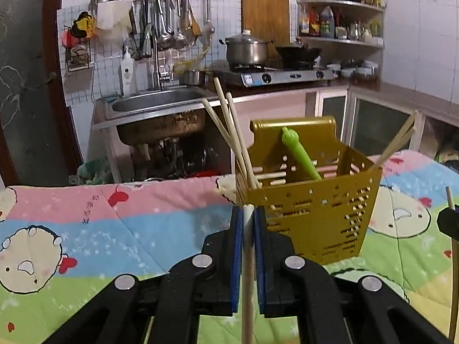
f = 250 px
Is the pot at (246, 50) small enough across to fit a 0.35 m opening? Answer yes or no. -> yes
Nearer to camera: the boxy mustard-yellow plastic utensil holder, or the pot at (246, 50)? -> the boxy mustard-yellow plastic utensil holder
